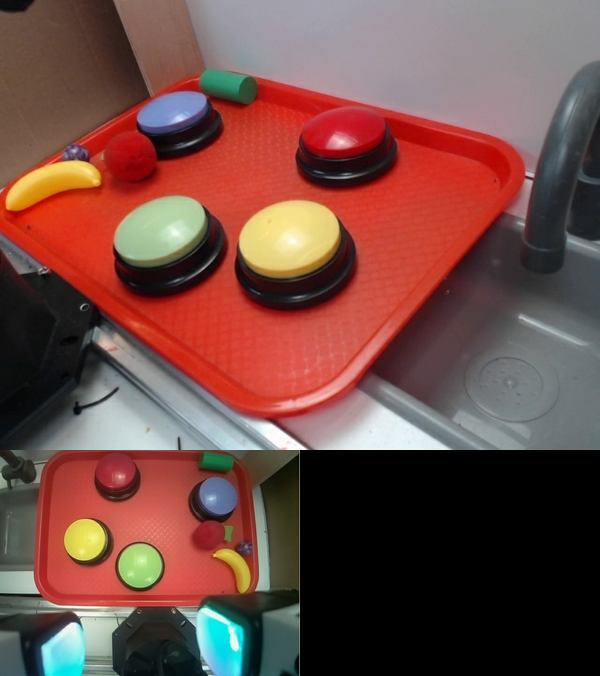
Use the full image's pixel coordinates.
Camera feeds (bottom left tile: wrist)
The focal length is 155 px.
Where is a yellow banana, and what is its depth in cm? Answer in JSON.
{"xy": [237, 569], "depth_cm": 27.6}
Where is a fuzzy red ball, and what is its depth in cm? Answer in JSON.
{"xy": [209, 534], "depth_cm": 25.5}
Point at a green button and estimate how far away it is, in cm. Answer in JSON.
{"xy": [140, 565], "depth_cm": 25.2}
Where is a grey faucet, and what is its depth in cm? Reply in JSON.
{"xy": [17, 469], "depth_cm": 25.9}
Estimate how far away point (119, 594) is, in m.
0.281
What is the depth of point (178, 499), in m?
0.295
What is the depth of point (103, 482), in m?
0.259
